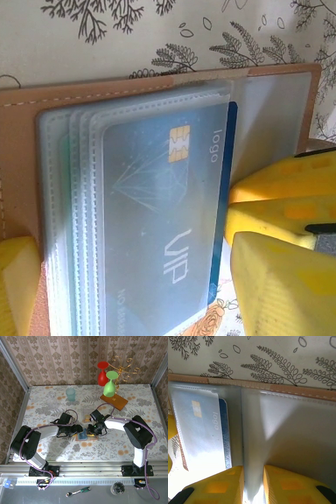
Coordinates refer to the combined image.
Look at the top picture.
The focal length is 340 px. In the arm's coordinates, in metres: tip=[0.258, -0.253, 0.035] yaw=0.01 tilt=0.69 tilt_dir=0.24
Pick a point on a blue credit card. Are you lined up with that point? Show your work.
Blue credit card: at (161, 213)
Spot straight below the gripper: (115, 236)
Offset right in the image ≈ 0.018 m
Offset up in the image ≈ 0.001 m
Image right, in the arm's axes = (cos(yaw), sin(yaw)) = (cos(0.01), sin(0.01)) = (1.000, 0.010)
Image up, in the arm's axes = (-sin(yaw), cos(yaw)) = (-0.010, 1.000)
Move = offset right × image right + offset up × image up = 0.018 × (1.000, 0.010) + 0.001 × (-0.010, 1.000) = (0.018, 0.001) m
New position = tip + move = (0.258, -0.253) + (0.018, 0.001) = (0.276, -0.252) m
Length of the move = √(0.018² + 0.001²) = 0.018 m
Lined up (within 0.02 m)? 0.018 < 0.02, so yes
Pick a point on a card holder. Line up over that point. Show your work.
Card holder: at (6, 161)
Spot straight below the gripper: (115, 236)
Offset right in the image ≈ -0.026 m
Offset up in the image ≈ 0.029 m
Image right, in the arm's axes = (cos(yaw), sin(yaw)) = (cos(0.01), sin(0.01)) = (1.000, 0.010)
Image up, in the arm's axes = (-sin(yaw), cos(yaw)) = (-0.010, 1.000)
Move = offset right × image right + offset up × image up = -0.026 × (1.000, 0.010) + 0.029 × (-0.010, 1.000) = (-0.026, 0.029) m
New position = tip + move = (0.258, -0.253) + (-0.026, 0.029) = (0.232, -0.224) m
Length of the move = √((-0.026)² + 0.029²) = 0.039 m
Already lined up (within 0.02 m)? 0.039 ≥ 0.02, so no
